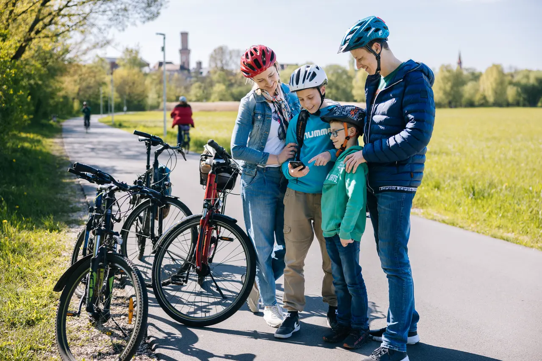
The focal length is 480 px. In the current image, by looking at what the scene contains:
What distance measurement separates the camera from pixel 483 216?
289 inches

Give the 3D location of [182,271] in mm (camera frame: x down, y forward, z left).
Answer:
(773, 4113, 753)

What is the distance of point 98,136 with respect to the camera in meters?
27.0

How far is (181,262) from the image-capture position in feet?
13.6

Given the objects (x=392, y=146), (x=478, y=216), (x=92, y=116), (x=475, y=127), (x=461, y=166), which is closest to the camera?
(x=392, y=146)

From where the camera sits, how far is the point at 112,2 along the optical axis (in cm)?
1636

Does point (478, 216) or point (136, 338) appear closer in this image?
point (136, 338)

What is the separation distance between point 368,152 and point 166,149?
241 cm

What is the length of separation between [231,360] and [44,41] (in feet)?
50.4

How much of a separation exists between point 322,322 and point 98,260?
1.87 metres

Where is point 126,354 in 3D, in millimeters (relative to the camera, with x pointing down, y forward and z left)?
(1106, 3070, 917)

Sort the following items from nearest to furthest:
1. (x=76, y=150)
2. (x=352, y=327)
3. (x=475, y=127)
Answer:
(x=352, y=327) < (x=76, y=150) < (x=475, y=127)

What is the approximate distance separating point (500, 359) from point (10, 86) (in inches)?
479

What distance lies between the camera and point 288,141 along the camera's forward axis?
3.69 metres

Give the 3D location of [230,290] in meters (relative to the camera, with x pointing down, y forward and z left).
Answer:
(1.01, 4.46, 0.38)

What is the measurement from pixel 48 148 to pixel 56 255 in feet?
48.4

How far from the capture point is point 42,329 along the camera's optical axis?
3.64 metres

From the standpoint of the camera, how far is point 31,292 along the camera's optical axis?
428 centimetres

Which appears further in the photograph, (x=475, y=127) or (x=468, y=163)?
(x=475, y=127)

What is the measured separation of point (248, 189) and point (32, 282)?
2374mm

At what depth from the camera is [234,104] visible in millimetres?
74625

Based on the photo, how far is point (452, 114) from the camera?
75.1 m

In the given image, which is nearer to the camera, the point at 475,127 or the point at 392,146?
the point at 392,146
